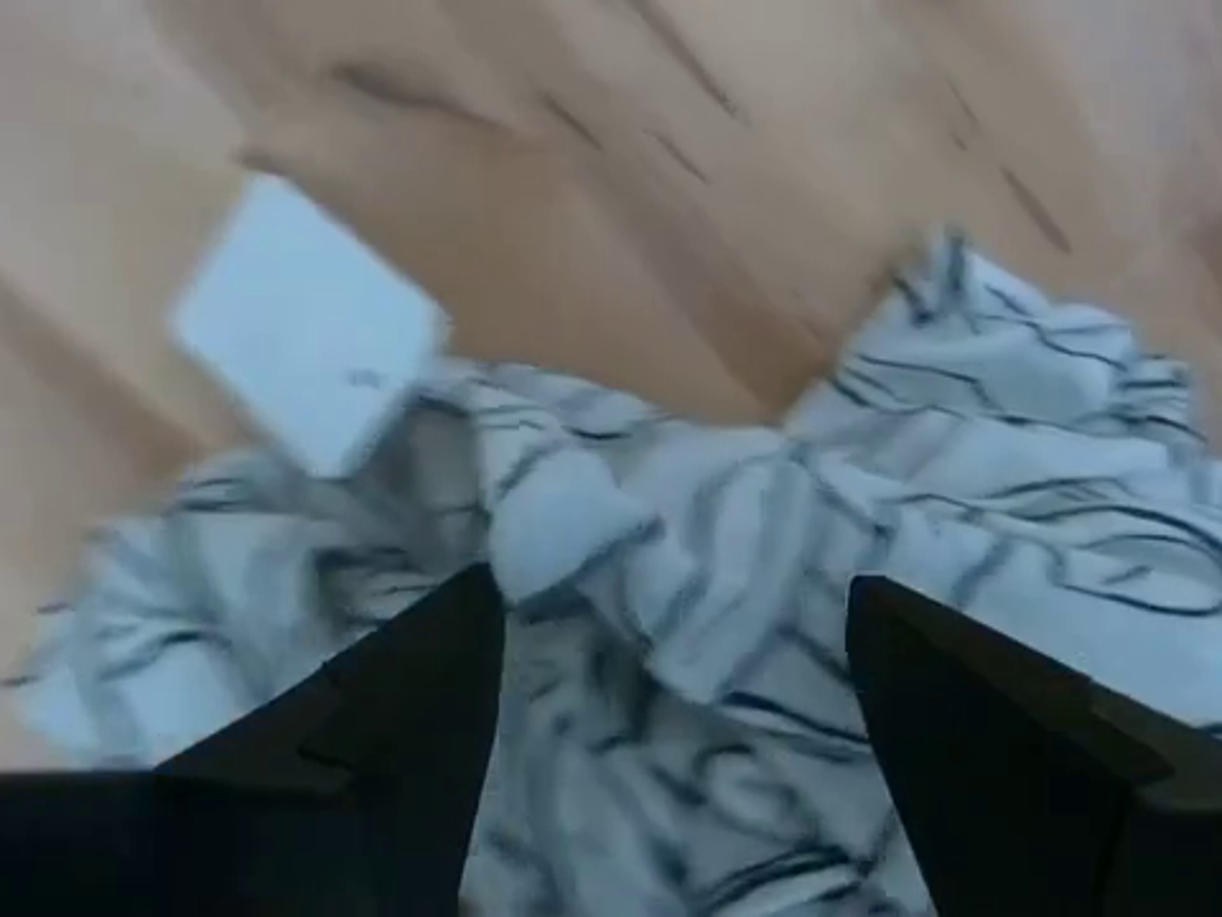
Compared to 2cm, is the white tag wider?
Answer:
yes
At what distance from the camera does the white tag appear, in cm?
Answer:
13.6
